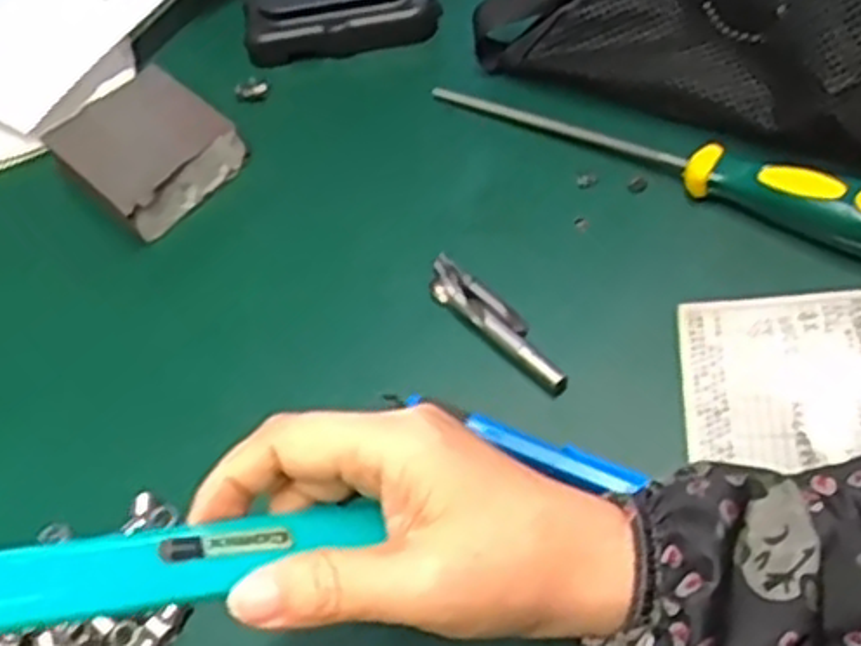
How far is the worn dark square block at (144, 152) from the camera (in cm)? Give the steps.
Edge pixels: (96, 193), (206, 102)
Physical span parallel to the image plane ≈ 7.1 cm
Span in pixels = √((206 − 96)² + (193 − 102)²) = 143 px
Focal length ≈ 1000 px
Distance = focal length × physical span / span in pixels = 1000 × 7.1 / 143 = 49.7 cm
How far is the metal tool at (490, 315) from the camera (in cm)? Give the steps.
Edge pixels: (432, 271), (568, 380)
Physical span parallel to the image plane ≈ 7.4 cm
Span in pixels = √((568 − 432)² + (380 − 271)²) = 174 px
Distance = focal length × physical span / span in pixels = 1000 × 7.4 / 174 = 42.5 cm
